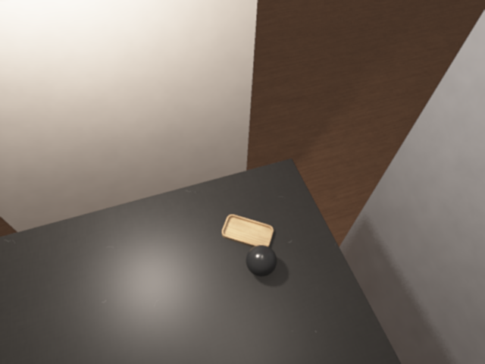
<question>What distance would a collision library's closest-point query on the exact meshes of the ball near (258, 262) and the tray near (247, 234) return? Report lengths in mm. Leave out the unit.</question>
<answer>10</answer>
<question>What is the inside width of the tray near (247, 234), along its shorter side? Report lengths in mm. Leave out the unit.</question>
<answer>46</answer>
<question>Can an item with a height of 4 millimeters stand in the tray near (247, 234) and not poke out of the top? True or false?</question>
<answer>true</answer>
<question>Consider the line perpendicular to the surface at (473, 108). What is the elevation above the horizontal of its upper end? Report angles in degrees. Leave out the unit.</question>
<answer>0</answer>
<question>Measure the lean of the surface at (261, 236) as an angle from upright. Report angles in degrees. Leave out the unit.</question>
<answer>90</answer>
